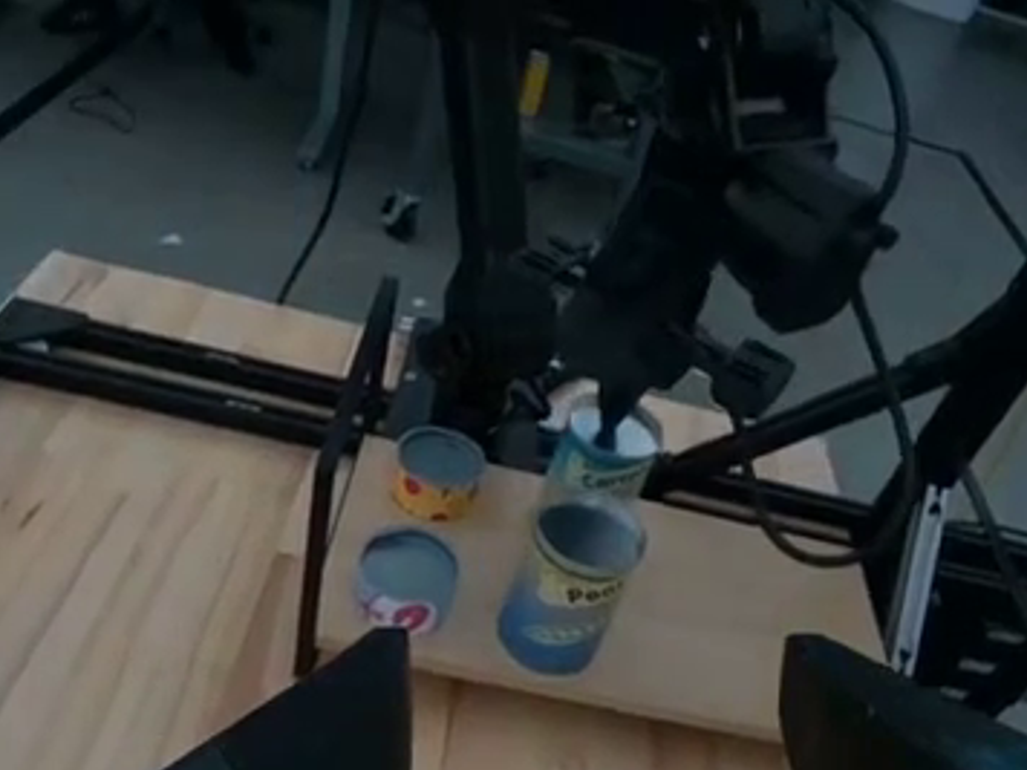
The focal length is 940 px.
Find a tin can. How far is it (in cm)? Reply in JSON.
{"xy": [592, 468], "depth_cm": 60.8}
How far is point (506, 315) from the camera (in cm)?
67.4
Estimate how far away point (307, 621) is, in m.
0.559
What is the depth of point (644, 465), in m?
0.619
